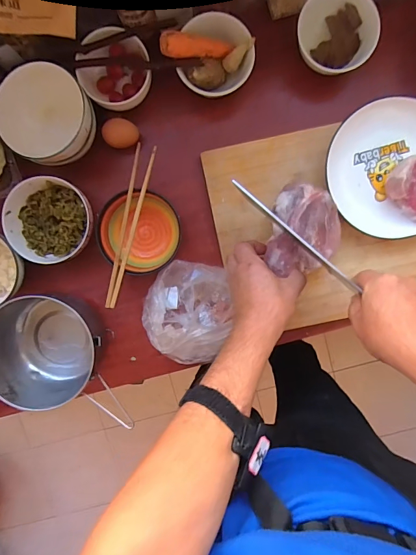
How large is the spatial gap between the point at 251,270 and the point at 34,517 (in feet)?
5.180

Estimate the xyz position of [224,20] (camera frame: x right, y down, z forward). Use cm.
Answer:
(2.3, -35.8, 50.5)

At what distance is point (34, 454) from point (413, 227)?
1555mm

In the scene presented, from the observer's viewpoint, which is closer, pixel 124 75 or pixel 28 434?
pixel 124 75

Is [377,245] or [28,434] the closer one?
[377,245]

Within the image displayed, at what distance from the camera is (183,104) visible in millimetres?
576

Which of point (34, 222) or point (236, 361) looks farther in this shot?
point (34, 222)

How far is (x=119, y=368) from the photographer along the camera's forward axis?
61.2 centimetres

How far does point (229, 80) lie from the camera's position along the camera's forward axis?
54.8 centimetres

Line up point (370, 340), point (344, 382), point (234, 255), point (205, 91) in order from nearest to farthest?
point (370, 340) → point (234, 255) → point (205, 91) → point (344, 382)

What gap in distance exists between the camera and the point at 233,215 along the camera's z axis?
57.4 cm

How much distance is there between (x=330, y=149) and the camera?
0.529m

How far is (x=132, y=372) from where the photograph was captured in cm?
62.2

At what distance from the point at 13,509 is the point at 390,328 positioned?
1677mm

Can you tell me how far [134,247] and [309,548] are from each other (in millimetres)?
434

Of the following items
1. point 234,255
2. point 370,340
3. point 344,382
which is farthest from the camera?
point 344,382

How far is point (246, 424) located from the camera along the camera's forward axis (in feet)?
1.156

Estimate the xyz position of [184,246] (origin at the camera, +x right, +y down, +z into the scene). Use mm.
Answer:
(-39, -52, 607)

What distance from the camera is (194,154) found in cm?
60.0

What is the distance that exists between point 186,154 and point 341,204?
0.259 meters

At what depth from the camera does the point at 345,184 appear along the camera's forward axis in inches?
21.88

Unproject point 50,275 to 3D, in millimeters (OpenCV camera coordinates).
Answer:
(-248, -4, 570)

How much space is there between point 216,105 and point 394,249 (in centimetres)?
37.0
